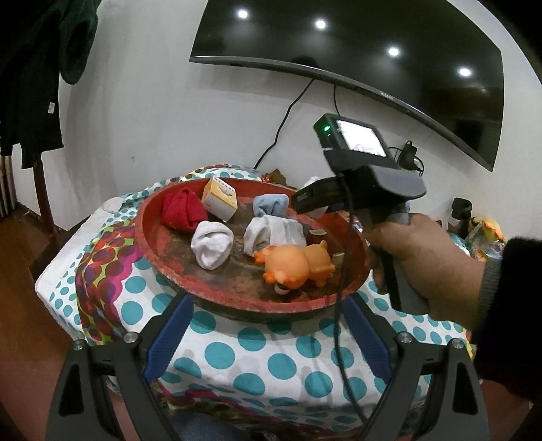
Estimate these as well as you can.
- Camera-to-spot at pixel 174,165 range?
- ~23.5 inches.
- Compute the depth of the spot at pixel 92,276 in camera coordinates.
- ~6.6 inches.
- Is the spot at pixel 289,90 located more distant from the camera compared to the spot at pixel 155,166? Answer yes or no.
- No.
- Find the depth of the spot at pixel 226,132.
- ~20.9 inches.
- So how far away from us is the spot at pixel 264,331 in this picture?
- ~6.9 inches.
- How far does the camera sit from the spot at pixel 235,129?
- ~20.7 inches.
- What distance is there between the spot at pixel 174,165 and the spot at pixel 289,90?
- ~16.3 inches.
